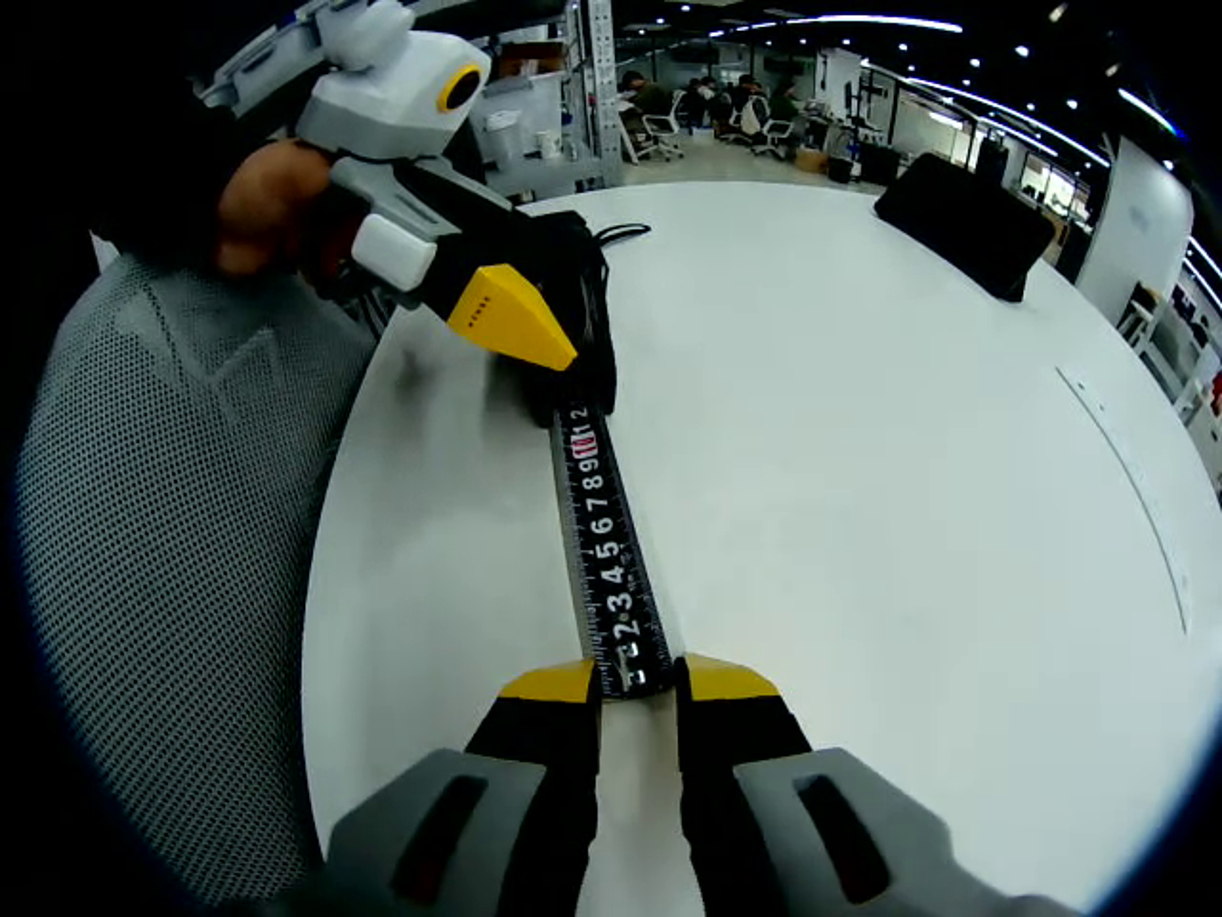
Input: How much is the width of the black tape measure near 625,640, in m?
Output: ~0.024 m
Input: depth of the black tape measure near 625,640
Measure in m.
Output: ~0.115 m
